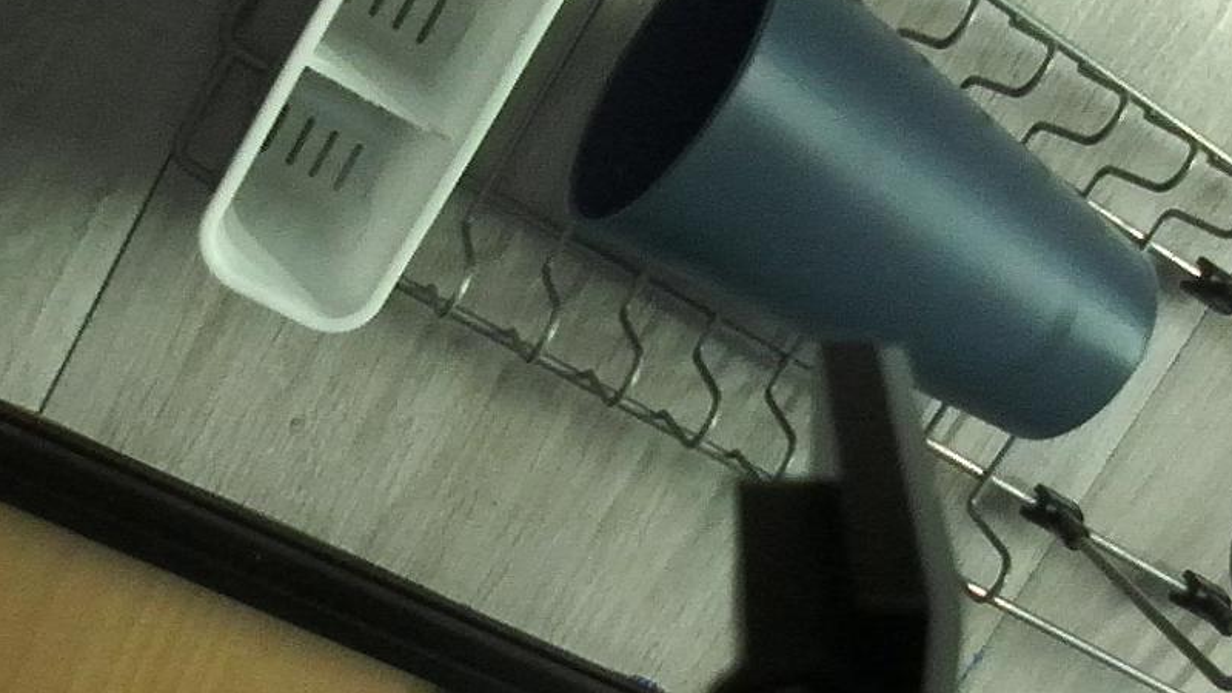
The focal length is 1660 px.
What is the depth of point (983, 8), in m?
0.49
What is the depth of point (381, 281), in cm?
38.0
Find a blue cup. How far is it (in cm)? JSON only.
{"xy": [798, 171], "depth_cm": 37.2}
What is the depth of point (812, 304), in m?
0.40
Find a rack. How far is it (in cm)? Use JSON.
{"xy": [696, 373], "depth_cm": 51.1}
